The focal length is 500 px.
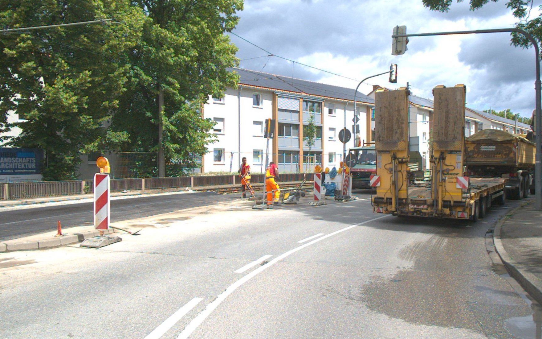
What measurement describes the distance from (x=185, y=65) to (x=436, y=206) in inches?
948

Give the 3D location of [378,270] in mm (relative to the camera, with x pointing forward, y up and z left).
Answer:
(7508, -1461, -1638)

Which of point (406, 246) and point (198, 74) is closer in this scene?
point (406, 246)

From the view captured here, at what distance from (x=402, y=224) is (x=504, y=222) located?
2.59 meters

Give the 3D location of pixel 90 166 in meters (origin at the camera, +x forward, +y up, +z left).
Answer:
(36.44, 0.24, 13.06)

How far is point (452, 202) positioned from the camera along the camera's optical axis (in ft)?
40.1

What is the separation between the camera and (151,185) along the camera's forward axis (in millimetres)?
26489

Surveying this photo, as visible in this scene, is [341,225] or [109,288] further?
[341,225]

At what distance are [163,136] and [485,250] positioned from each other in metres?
24.0

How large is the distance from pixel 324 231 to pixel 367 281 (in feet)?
15.5

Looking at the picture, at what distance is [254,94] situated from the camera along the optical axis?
4810cm

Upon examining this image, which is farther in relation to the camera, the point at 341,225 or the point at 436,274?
the point at 341,225

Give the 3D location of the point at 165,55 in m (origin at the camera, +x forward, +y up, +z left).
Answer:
(28.68, 6.25, 6.02)

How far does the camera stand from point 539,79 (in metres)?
15.6

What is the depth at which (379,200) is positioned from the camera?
13.2 meters

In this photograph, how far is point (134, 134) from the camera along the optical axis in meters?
32.4

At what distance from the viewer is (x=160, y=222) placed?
41.8 feet

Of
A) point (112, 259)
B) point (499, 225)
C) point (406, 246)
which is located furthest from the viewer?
point (499, 225)

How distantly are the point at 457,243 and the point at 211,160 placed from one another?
116ft

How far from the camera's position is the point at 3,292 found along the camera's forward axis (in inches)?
235

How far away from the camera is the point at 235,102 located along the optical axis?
45922mm

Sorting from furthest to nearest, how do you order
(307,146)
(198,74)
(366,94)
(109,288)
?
(366,94)
(307,146)
(198,74)
(109,288)

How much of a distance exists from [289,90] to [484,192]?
124 ft
